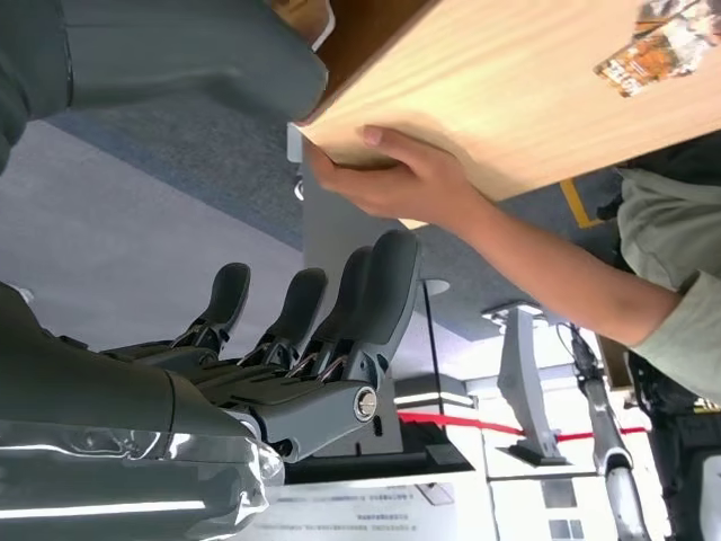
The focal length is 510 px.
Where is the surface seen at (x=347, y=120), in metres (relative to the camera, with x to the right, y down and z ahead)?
(-0.010, -0.119, 0.398)

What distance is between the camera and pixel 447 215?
0.47 metres

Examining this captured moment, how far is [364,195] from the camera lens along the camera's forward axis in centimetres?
45.3

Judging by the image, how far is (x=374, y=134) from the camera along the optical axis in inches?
15.94

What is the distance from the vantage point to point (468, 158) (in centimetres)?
46.9

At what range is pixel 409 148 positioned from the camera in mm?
420

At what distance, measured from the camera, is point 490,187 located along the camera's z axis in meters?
0.53

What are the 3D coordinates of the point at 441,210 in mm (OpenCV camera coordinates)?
(73, -55, 463)

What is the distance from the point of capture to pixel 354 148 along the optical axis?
1.425ft

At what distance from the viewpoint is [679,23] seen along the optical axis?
349mm

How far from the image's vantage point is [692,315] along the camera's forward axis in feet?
1.75
